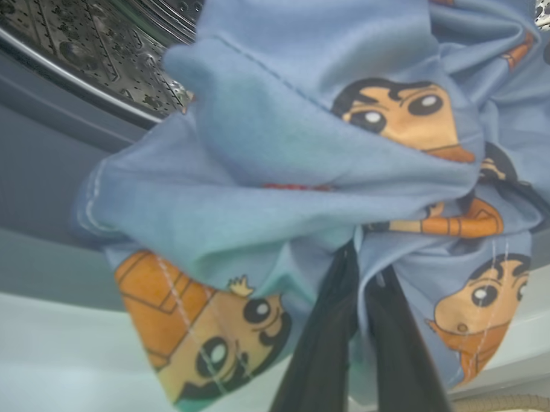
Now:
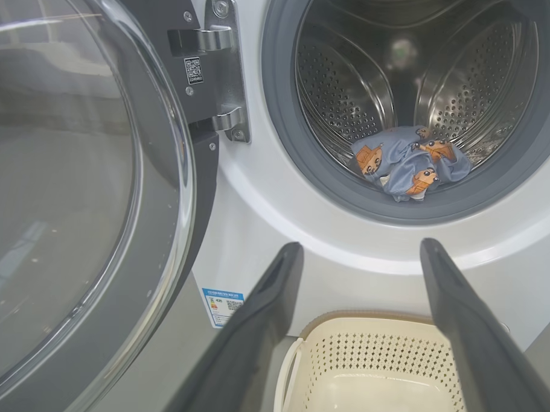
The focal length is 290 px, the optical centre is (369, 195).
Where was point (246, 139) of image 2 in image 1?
out of view
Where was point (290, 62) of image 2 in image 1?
out of view
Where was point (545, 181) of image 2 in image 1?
out of view
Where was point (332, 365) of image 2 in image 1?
out of view
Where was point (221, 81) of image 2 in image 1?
out of view
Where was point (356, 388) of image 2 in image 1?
out of view
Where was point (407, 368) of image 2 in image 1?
out of view
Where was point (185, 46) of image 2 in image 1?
out of view
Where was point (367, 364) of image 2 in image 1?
out of view
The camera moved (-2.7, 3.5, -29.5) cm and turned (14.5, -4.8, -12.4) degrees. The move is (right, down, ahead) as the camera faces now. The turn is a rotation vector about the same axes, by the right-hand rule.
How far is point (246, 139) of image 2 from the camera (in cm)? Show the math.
Match in image 1: out of view, so can't triangulate
Depth by eye: about 31.5 cm
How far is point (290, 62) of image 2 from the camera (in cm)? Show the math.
Match in image 1: out of view, so can't triangulate
Depth by eye: about 27.8 cm
